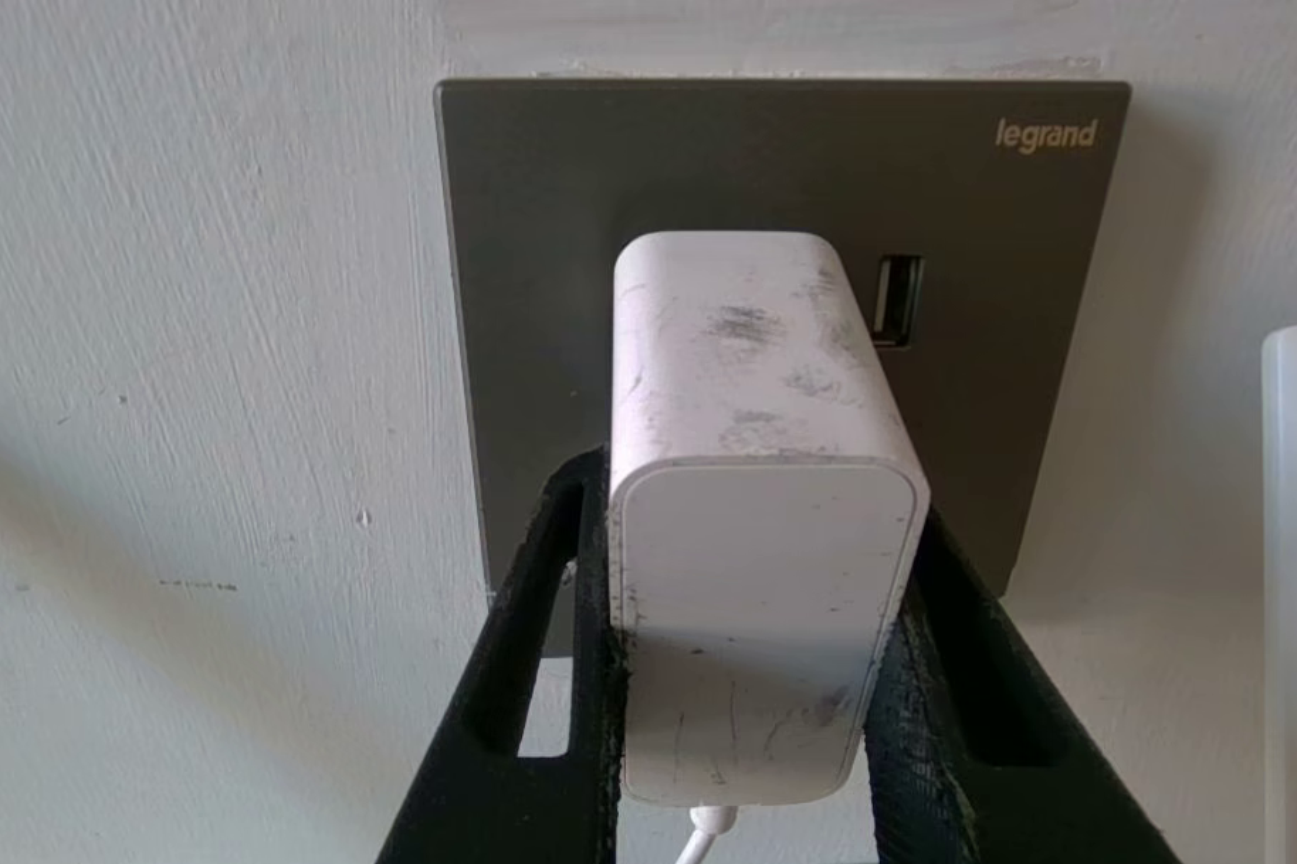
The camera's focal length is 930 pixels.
**If a horizontal line swept down the image from its top edge, which would it touch first, the dark grey wall socket at pixel (942, 175) or the white adapter at pixel (766, 512)?**
the dark grey wall socket

**If the robot must leave behind whichever item appears nearer the top of the photo, which of the dark grey wall socket at pixel (942, 175) or the white adapter at pixel (766, 512) does it take?**
the white adapter

